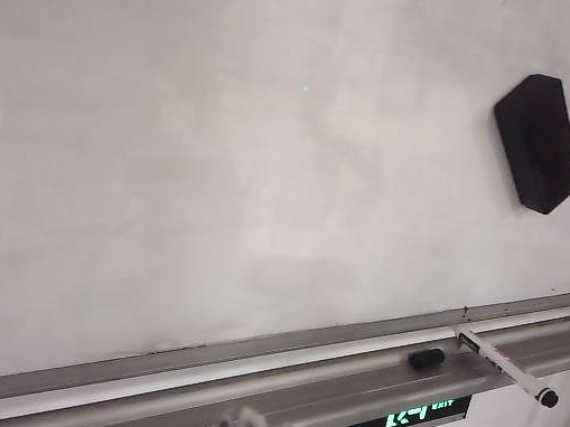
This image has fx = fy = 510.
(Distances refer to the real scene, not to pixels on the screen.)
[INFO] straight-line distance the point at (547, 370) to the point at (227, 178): 39.6 centimeters.
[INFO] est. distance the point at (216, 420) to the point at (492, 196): 31.1 centimeters.
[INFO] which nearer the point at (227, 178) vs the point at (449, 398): The point at (227, 178).
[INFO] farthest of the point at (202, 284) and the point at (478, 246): The point at (478, 246).
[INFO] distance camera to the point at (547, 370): 51.7 centimeters.
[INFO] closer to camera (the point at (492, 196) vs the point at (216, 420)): The point at (216, 420).
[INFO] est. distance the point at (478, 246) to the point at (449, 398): 14.5 centimeters.
